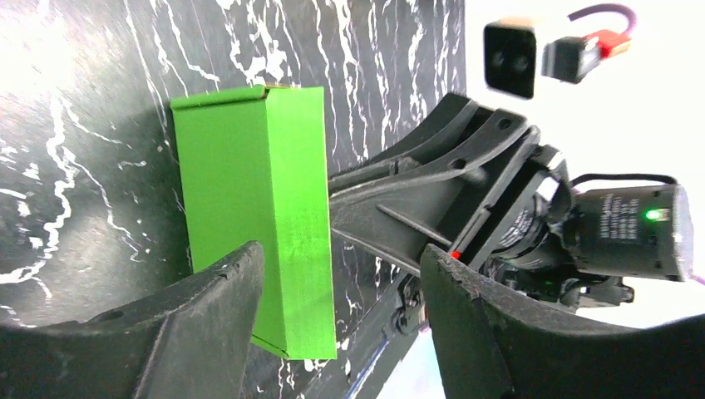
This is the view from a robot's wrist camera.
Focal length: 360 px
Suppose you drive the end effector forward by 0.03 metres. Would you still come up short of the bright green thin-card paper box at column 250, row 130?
Yes

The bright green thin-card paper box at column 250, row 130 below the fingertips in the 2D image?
No

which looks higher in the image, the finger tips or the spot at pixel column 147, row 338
The finger tips

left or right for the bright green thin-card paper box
left

